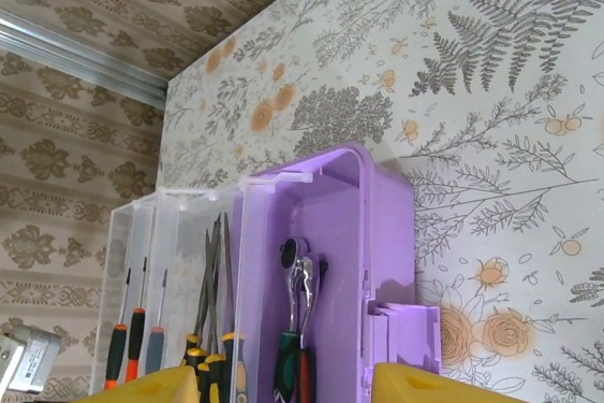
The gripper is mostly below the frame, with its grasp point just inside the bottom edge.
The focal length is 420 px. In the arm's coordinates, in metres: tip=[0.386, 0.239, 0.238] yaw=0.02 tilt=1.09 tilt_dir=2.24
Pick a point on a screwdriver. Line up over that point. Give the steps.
Screwdriver: pixel (116, 351)
Going straight down, the gripper lands at: (583, 372)
Gap right in the picture: about -0.338 m
Gap up in the picture: about 0.026 m
Picture right, in the arm's axes = (cos(yaw), sin(yaw)) = (cos(0.02), sin(0.02)) = (1.000, 0.020)
Picture up, in the arm's axes = (-sin(yaw), cos(yaw)) = (-0.020, 1.000)
Move = gap right * picture right + gap up * picture up = -0.338 * (1.000, 0.020) + 0.026 * (-0.020, 1.000) = (-0.339, 0.019) m
Goal = tip + move = (0.386, 0.239) + (-0.339, 0.019) = (0.047, 0.258) m
Distance to move = sqrt((-0.339)^2 + 0.019^2) = 0.340 m
Already lined up (within 0.02 m)? 0.340 >= 0.02, so no
